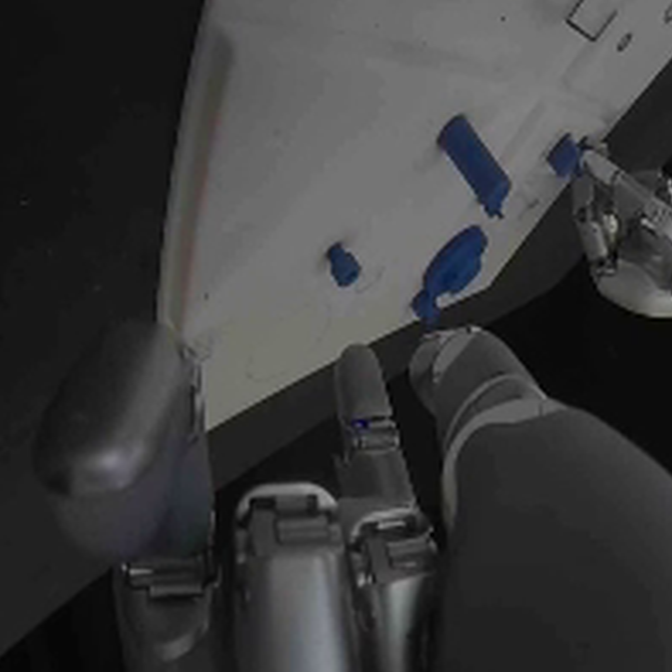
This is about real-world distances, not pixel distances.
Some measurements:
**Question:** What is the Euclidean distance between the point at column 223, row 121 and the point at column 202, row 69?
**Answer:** About 1.5 cm apart.

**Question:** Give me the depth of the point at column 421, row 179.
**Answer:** It's about 24.3 cm away.

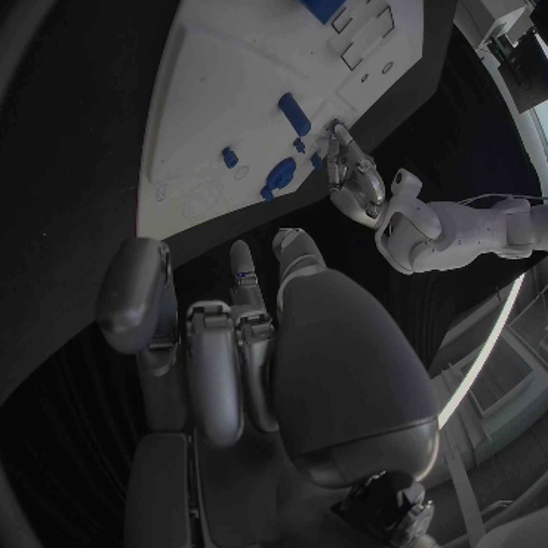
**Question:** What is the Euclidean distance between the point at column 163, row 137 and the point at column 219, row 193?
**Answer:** About 16.2 cm apart.

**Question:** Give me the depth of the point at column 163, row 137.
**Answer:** It's about 12.9 cm away.

